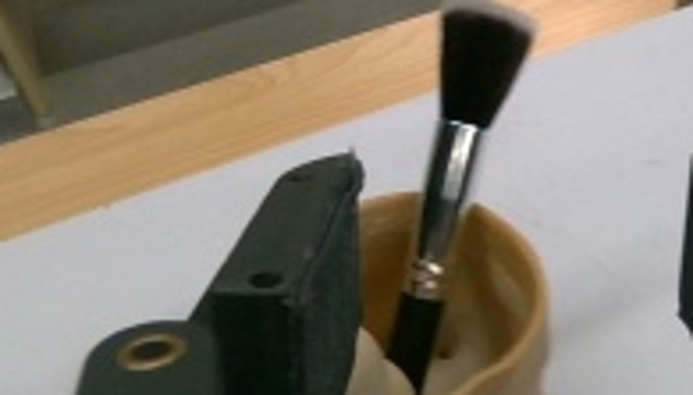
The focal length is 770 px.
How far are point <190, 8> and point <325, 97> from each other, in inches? 54.0
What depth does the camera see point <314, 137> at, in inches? 13.9
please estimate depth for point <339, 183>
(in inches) 3.8
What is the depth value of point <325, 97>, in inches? 16.1
